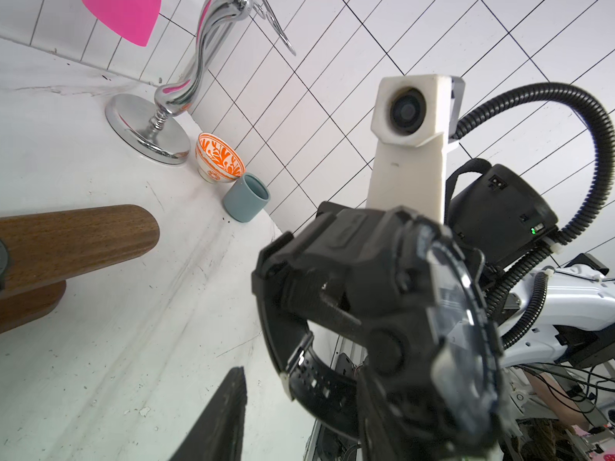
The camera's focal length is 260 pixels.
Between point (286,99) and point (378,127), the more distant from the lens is point (286,99).
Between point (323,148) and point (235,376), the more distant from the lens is point (323,148).
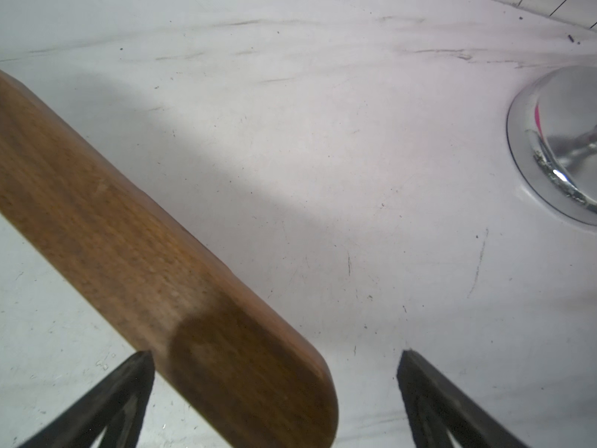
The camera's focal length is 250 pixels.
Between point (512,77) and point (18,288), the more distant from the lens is point (512,77).
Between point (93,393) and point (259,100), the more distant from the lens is point (259,100).
